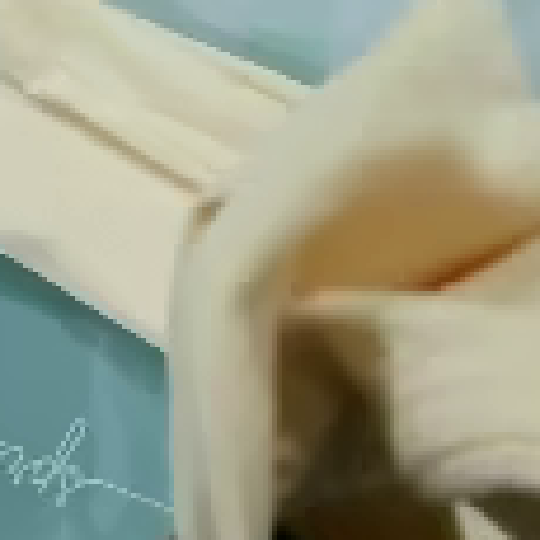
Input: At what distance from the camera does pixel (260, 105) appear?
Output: About 45.5 centimeters.
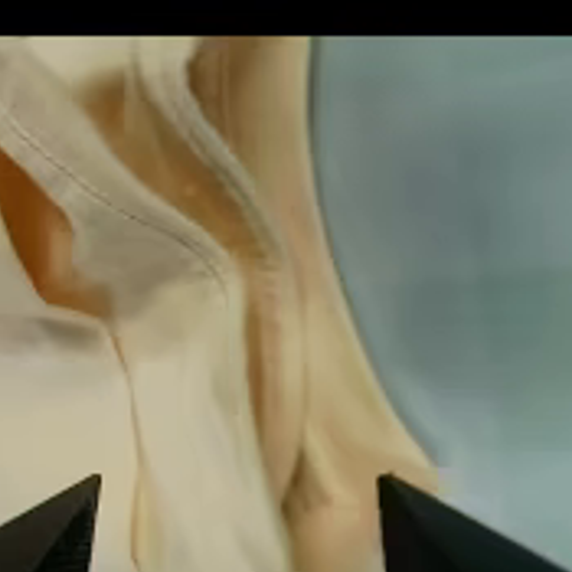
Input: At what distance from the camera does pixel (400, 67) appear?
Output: About 17.5 centimeters.
